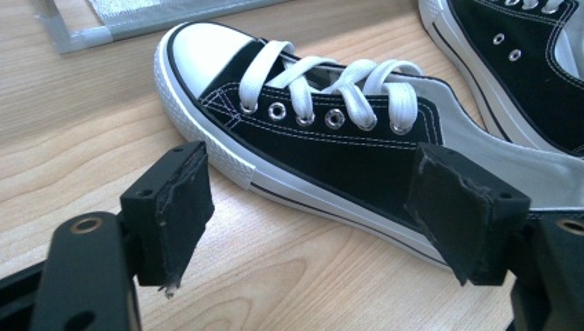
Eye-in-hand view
how about the spot at pixel (482, 80), is it farther than 20 cm from the camera
yes
how about the spot at pixel (160, 76), is it farther than 29 cm from the camera
no
how about the spot at pixel (442, 72), is it farther than 13 cm from the camera
yes
how about the spot at pixel (551, 174), is it farther than 10 cm from the camera
yes
how about the spot at pixel (84, 113), is it farther than 50 cm from the camera
no
how about the spot at pixel (562, 48), is it farther than 41 cm from the camera
no
